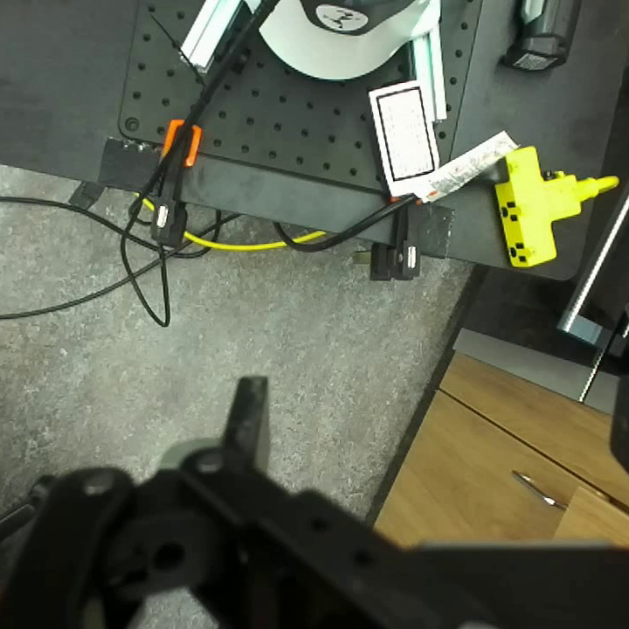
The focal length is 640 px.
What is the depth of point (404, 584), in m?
0.078
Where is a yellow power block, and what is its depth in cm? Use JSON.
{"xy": [538, 199], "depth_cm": 59.7}
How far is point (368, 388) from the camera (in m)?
1.409
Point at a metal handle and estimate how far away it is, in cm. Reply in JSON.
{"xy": [522, 479], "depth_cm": 86.5}
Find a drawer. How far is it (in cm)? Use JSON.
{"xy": [456, 501], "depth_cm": 103.2}
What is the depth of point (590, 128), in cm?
63.5
